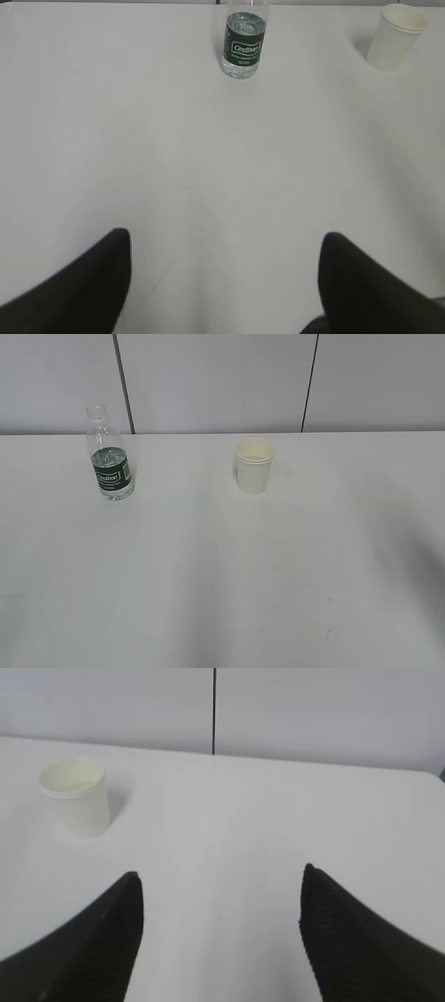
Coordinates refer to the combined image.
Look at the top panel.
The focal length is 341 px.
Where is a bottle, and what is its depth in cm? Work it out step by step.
Location: (243, 41)
Edge pixels: (223, 36), (263, 41)
Span in the image = √((263 − 223)² + (41 − 36)²) = 40 px
Actual span ≈ 5.9 cm
Depth = focal length × actual span ÷ span in the image = 341 × 5.9 ÷ 40 = 50.3 cm
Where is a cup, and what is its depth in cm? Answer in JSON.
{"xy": [395, 38], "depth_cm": 54.3}
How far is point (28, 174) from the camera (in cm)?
40.7
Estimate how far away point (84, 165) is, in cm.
42.1
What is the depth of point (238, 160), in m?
0.442
